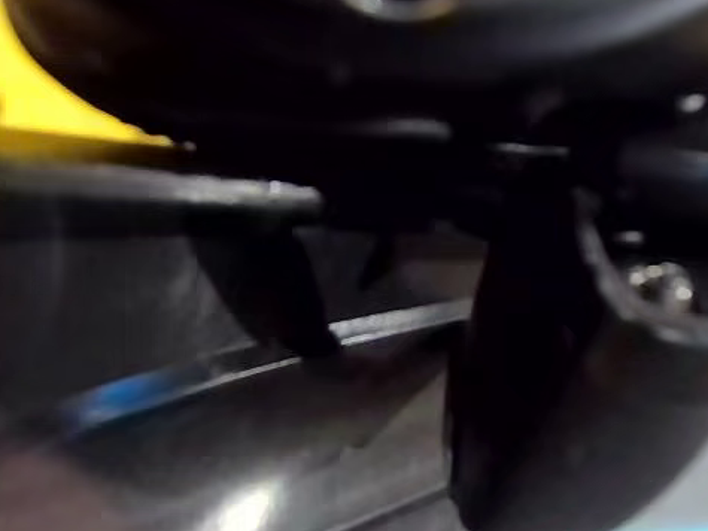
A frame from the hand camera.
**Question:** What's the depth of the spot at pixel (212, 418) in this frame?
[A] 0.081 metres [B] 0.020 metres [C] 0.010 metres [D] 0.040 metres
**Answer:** A

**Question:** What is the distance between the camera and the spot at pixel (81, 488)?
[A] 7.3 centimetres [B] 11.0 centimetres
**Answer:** A

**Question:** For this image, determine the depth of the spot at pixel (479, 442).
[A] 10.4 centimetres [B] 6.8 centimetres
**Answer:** B

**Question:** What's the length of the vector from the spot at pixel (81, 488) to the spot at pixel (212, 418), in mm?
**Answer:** 20 millimetres

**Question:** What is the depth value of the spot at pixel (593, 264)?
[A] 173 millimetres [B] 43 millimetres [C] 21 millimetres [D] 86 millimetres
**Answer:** B

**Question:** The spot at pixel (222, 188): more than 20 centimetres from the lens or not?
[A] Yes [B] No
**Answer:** B

